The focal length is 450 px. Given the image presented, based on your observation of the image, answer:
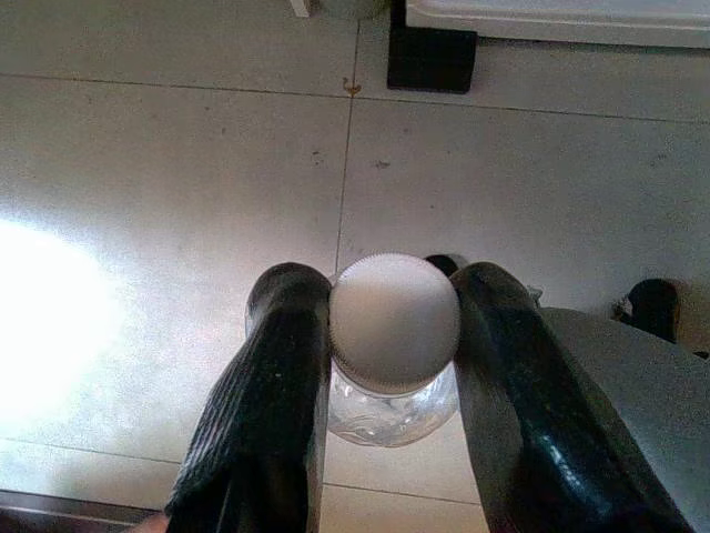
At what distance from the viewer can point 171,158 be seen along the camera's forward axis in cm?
68.6

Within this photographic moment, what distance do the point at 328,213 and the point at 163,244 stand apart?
10.47 inches

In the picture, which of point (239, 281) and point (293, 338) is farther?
point (239, 281)

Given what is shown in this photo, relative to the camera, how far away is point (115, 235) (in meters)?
0.708

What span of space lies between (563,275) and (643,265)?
11.6cm

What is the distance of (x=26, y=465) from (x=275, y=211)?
620 millimetres

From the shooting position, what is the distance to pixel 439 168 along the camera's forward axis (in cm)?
65.0

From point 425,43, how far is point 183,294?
51.2cm

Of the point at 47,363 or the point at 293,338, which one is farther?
the point at 47,363

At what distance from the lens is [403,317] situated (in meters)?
0.087

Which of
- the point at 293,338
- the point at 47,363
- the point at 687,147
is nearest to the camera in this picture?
the point at 293,338

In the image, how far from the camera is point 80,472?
749 mm

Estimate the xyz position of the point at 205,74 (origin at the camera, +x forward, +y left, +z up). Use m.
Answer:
(0.670, 0.234, 0.289)

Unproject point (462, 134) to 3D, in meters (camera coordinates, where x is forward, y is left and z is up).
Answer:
(0.643, -0.145, 0.189)

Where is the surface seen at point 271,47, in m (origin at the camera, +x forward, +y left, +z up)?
(0.657, 0.132, 0.323)

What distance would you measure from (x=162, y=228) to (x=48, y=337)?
276 millimetres

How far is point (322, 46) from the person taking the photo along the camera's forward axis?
0.649m

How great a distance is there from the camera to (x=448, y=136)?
0.645 m

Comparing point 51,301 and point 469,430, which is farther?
point 51,301

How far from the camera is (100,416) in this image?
2.431 feet

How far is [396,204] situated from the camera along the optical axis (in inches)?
25.99

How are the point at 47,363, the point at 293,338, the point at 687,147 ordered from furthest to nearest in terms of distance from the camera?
the point at 47,363 → the point at 687,147 → the point at 293,338

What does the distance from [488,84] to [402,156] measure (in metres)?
0.156
